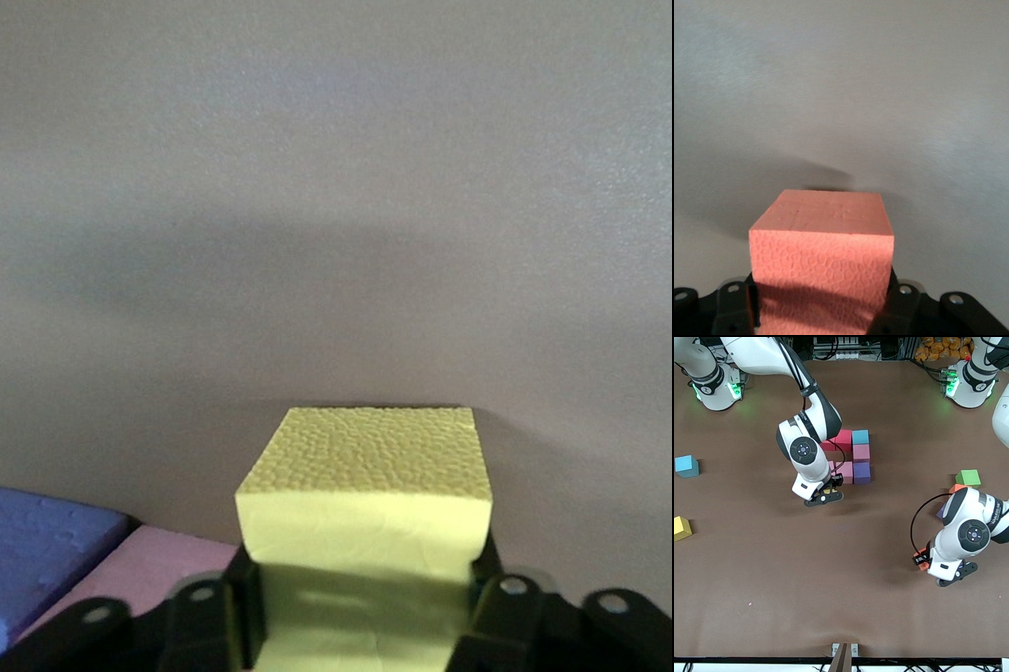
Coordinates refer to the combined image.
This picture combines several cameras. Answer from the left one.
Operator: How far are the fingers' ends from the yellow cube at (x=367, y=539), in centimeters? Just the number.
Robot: 3.9
